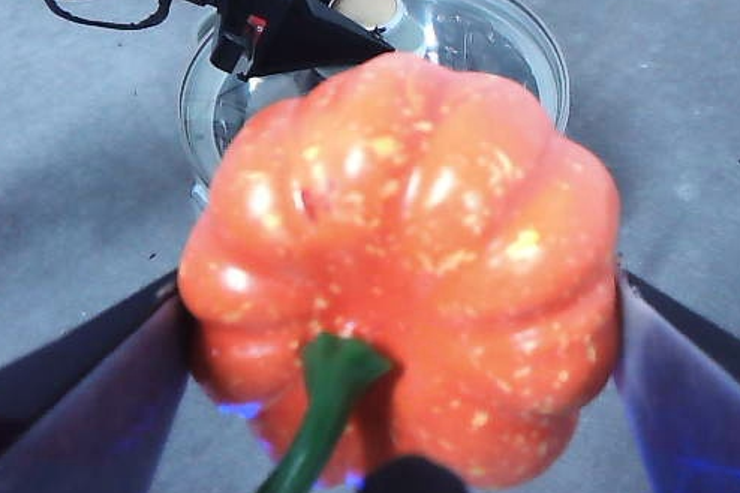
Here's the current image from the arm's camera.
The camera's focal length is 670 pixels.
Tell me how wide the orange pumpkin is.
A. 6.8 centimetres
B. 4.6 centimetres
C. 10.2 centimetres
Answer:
A
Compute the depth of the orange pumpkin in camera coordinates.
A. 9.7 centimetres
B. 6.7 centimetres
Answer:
A
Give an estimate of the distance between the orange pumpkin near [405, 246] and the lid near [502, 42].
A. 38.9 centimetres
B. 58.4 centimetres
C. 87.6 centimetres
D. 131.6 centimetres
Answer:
A
